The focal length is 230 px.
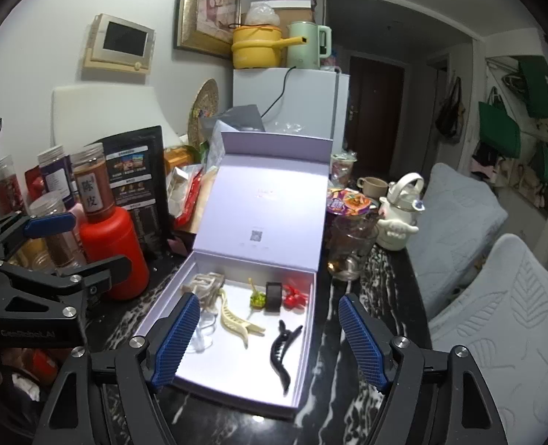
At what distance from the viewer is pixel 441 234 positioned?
59.3 cm

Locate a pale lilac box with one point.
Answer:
[304, 351]

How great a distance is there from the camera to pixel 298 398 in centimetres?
18.6

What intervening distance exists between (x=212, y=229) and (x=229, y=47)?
3.015 ft

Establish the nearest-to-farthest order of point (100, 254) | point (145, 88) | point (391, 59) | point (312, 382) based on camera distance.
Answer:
point (312, 382)
point (100, 254)
point (145, 88)
point (391, 59)

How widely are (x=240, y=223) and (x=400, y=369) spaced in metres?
0.359

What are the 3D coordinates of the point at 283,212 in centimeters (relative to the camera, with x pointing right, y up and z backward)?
(1.7, 1.8, -40.0)

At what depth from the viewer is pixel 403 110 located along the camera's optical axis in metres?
2.811

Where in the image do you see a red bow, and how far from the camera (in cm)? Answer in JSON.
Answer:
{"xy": [296, 296], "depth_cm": 36.3}

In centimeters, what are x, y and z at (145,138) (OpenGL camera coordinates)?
(-23.2, 15.7, -34.5)

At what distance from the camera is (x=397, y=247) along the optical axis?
1.612ft

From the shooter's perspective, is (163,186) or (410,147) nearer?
(163,186)

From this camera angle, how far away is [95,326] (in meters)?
0.273

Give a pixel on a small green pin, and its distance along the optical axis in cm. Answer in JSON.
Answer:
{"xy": [257, 298], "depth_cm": 34.3}

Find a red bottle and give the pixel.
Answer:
(116, 252)

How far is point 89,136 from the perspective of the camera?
0.358 metres

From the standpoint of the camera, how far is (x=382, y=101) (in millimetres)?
2930

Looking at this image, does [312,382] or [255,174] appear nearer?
[312,382]

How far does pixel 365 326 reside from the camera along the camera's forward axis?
0.089m

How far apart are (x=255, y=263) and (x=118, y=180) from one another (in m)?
0.300

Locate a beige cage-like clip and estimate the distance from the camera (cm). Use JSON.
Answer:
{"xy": [206, 283], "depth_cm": 32.4}

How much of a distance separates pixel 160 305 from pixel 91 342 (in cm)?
16.1

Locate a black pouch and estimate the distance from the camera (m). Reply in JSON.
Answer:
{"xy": [138, 174], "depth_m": 0.359}
